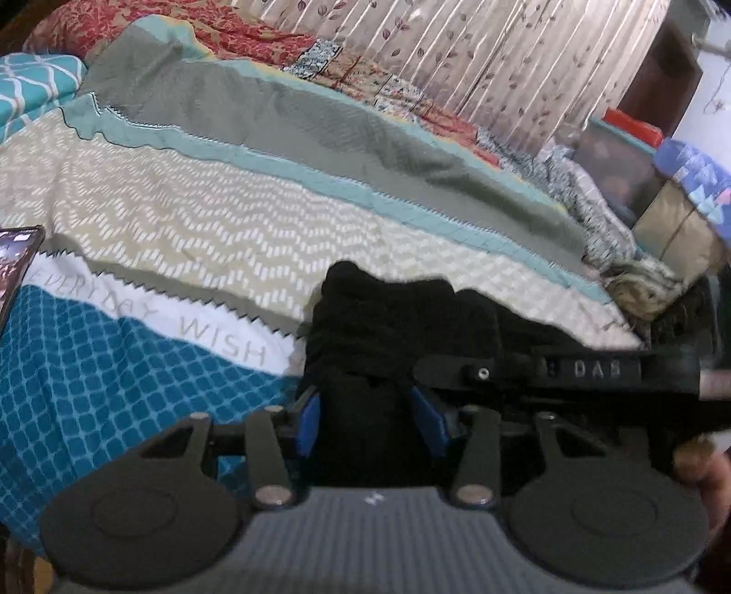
Prompt: Are the camera and the spot at pixel 481,477 separated by more than 4.6 cm?
Response: yes

Prompt: Report the point-to-point distance between the spot at pixel 304,29 and the spot at pixel 487,76. Tell me briefly.
Response: Somewhere around 75.8 cm.

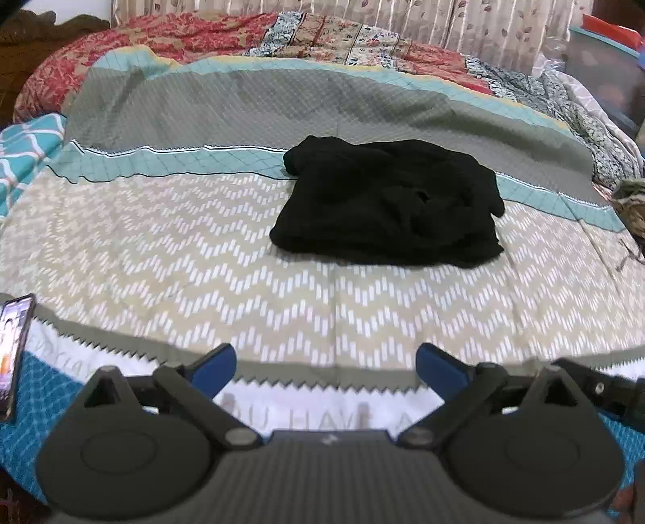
Prompt: Are the camera and the spot at pixel 94,351 separated by more than 10 cm?
Response: yes

Prompt: Report the point-to-point distance between the spot at pixel 148,266 and the spot at pixel 94,351. Tell me briefly.
Response: Somewhere around 10.4 cm.

